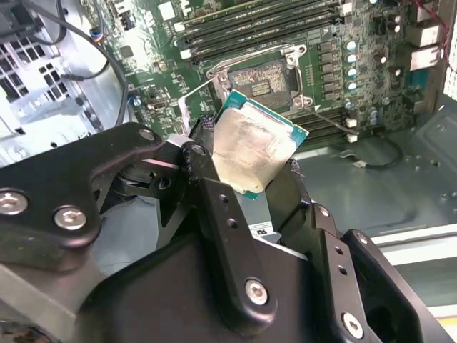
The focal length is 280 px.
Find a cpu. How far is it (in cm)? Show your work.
Position in the image: (253, 143)
Edges: (216, 116), (280, 168)
Apparent size = sqrt((280 - 216)^2 + (168 - 116)^2) = 82 px
Actual size ≈ 4.4 cm
Distance from the camera = focal length * actual size / apparent size = 280 * 4.4 / 82 = 15.0 cm
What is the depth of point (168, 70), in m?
0.292
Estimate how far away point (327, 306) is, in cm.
6.9
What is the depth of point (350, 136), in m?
0.314
